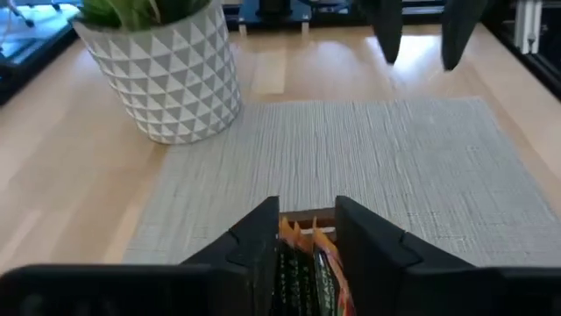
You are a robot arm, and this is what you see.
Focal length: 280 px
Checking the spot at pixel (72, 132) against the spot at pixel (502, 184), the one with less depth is the spot at pixel (502, 184).
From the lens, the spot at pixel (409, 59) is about 41.6 cm away.
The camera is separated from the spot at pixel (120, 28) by 23.8 cm.
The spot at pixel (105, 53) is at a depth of 23.8 cm.
